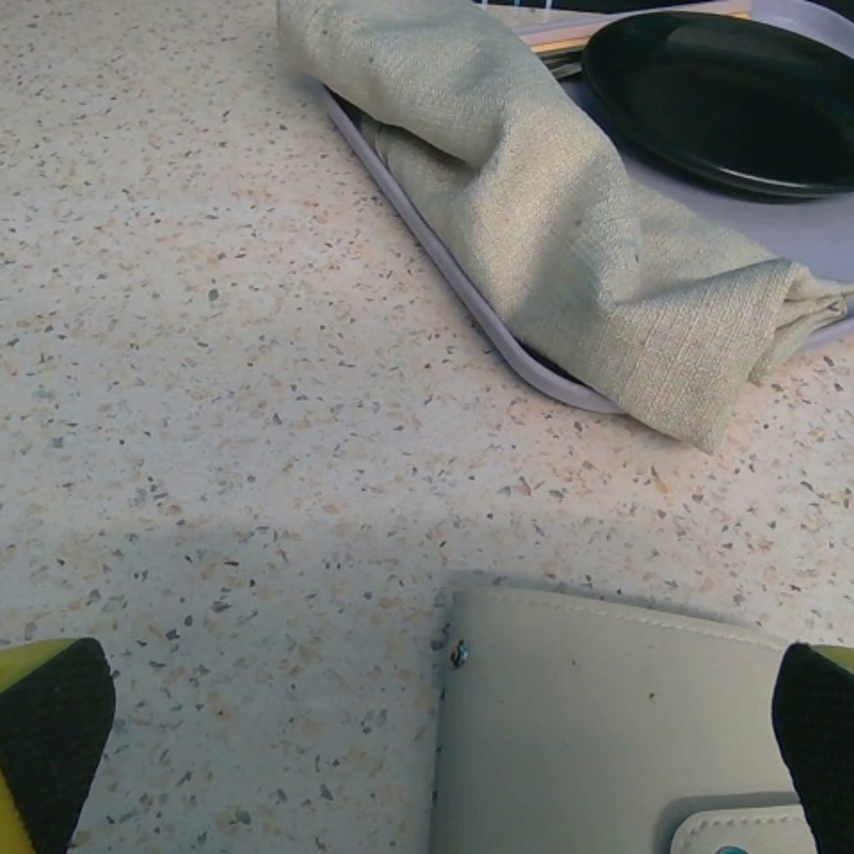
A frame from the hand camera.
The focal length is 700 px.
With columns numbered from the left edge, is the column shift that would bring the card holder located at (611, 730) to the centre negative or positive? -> negative
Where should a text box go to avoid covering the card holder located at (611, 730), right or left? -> left
